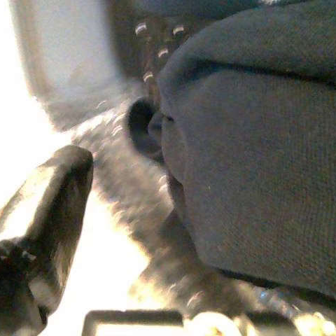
The spot at pixel (120, 237) lies at roughly 0.149 meters from the camera.
Weighing the spot at pixel (83, 70) against the spot at pixel (277, 40) for camera distance, the nearer is the spot at pixel (277, 40).
The spot at pixel (304, 213) is at a depth of 0.063 meters.
From the viewpoint of this photo, the spot at pixel (62, 62) is 0.228 meters away.
The distance from the spot at pixel (258, 206) to the spot at pixel (83, 70) is 0.221 meters.
The spot at pixel (258, 206) lies at roughly 0.067 meters from the camera.
The spot at pixel (209, 199) has a depth from the camera of 0.078 meters.
